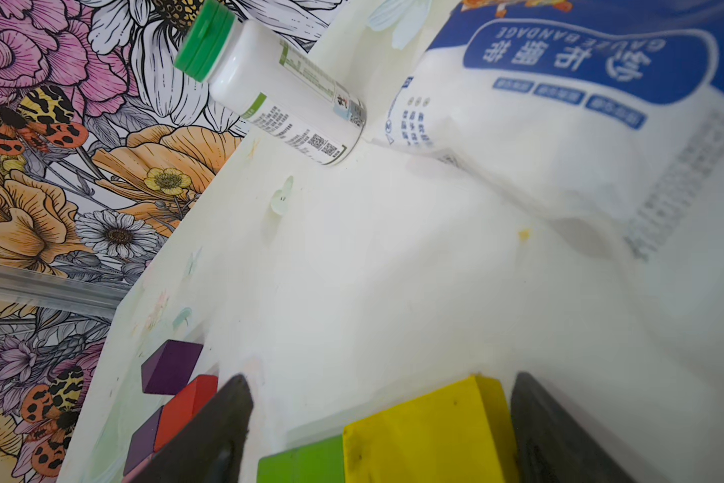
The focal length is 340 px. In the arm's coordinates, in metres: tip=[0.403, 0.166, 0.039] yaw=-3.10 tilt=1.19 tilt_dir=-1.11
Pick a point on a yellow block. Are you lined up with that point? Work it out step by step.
Yellow block: pixel (426, 434)
Going straight down, the gripper lands at: (432, 391)
Error right in the picture ≈ -0.002 m
Error up in the picture ≈ -0.011 m
Picture right, in the arm's axes = (cos(yaw), sin(yaw)) = (cos(-3.10), sin(-3.10)) = (-0.999, -0.042)
Picture up, in the arm's axes = (-sin(yaw), cos(yaw)) = (0.042, -0.999)
Move = error right × picture right + error up × picture up = -0.002 × (-0.999, -0.042) + (-0.011) × (0.042, -0.999) = (0.002, 0.011) m
Target = tip + move = (0.403, 0.166) + (0.002, 0.011) = (0.405, 0.177) m
Distance to move = √(0.002² + 0.011²) = 0.011 m
Lined up (within 0.02 m)? 0.011 < 0.02, so yes
